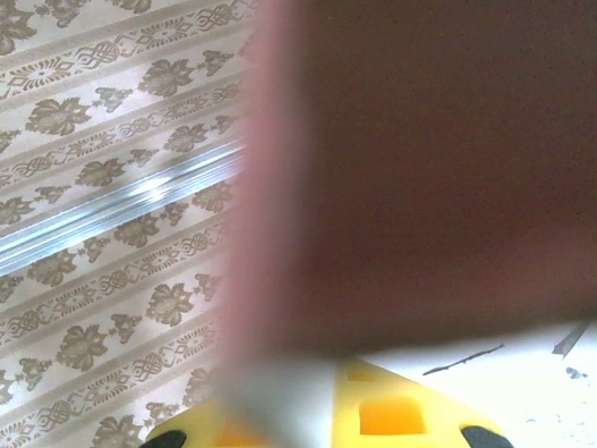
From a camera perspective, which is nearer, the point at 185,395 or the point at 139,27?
the point at 139,27

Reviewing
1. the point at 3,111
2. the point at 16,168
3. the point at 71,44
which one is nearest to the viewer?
the point at 71,44

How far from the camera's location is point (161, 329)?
2.233ft

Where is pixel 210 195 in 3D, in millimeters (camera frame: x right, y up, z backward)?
(-150, 49, -760)

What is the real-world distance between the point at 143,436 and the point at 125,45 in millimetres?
512

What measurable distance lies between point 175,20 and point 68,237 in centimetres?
40.2

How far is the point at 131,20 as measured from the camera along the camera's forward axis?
0.460m

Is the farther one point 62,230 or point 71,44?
point 62,230

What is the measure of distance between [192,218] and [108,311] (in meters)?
0.190

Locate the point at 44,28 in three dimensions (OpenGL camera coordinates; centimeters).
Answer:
(-24.3, 18.7, -42.4)

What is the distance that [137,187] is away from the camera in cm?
72.5

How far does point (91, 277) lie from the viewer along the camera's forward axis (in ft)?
2.301

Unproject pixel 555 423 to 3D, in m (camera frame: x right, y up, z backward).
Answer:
(0.228, -0.177, -0.384)

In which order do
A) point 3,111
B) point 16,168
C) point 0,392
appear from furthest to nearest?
point 0,392
point 16,168
point 3,111

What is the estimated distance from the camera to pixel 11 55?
431 millimetres

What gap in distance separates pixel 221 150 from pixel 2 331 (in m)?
0.424

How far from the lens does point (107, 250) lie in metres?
0.717

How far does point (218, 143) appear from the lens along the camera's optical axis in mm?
748

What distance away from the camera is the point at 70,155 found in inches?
23.58

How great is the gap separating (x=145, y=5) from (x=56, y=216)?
15.37 inches

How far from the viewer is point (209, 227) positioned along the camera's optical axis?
0.741 meters

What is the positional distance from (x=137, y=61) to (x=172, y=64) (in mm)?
44

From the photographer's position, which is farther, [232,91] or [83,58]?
[232,91]
